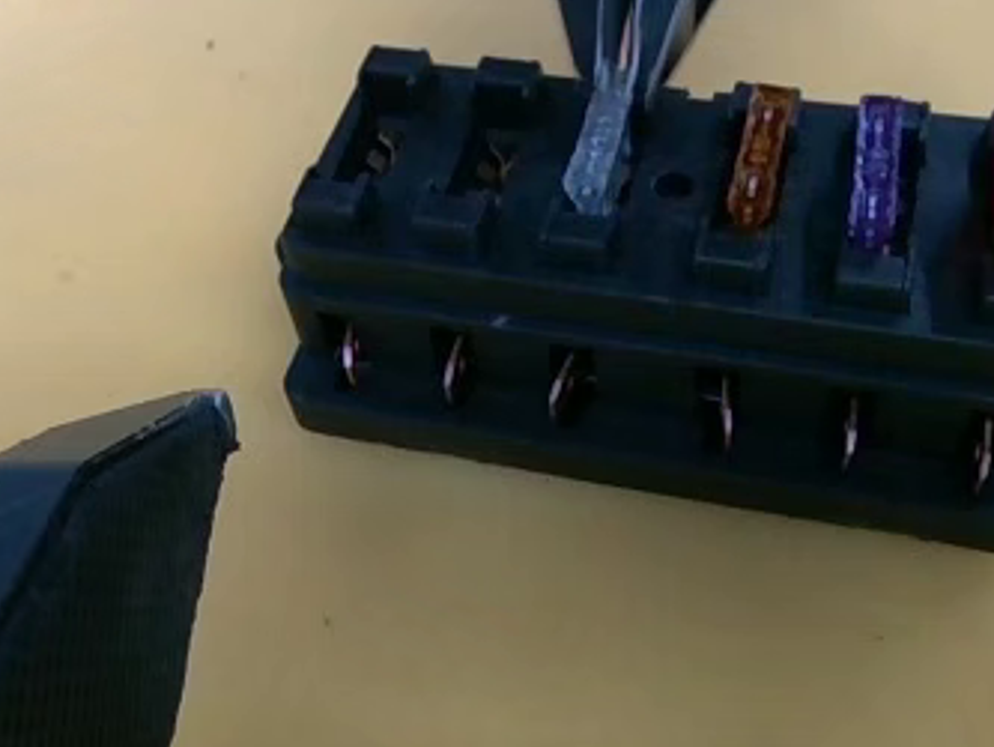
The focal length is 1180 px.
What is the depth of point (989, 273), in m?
0.123
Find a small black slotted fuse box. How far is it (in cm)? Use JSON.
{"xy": [819, 312], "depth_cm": 12.6}
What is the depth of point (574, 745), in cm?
12.7
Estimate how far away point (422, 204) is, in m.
0.135
